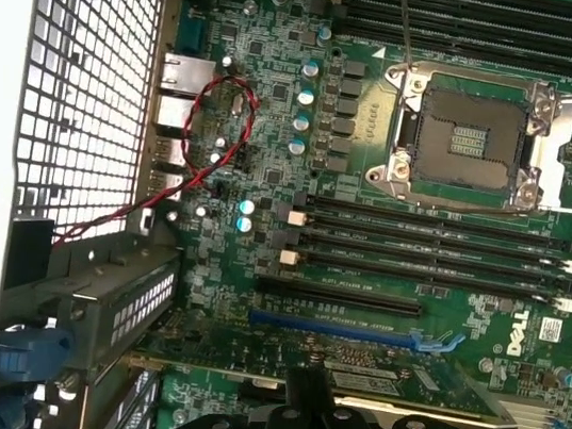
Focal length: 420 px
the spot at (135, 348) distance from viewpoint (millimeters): 162
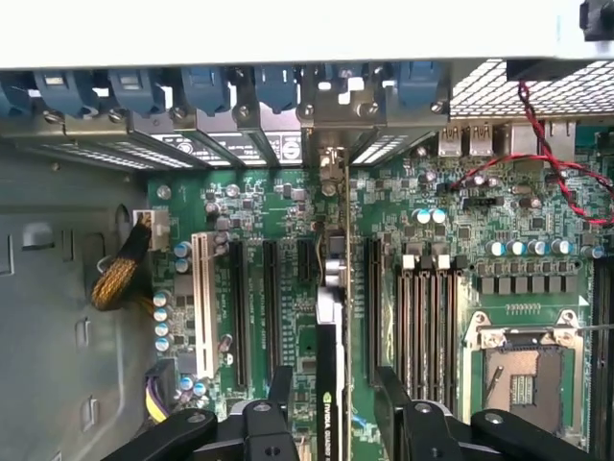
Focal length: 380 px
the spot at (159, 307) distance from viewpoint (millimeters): 230
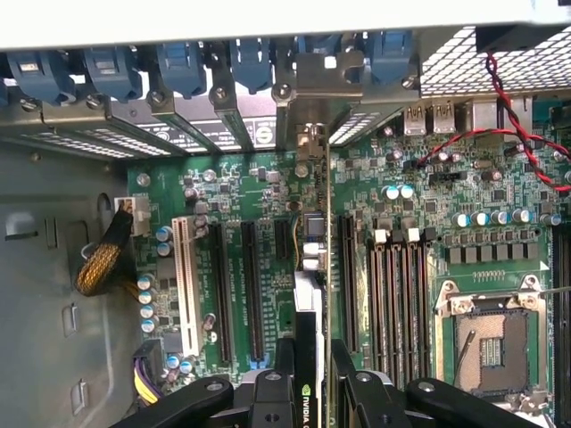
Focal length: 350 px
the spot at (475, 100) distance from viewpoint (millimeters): 196
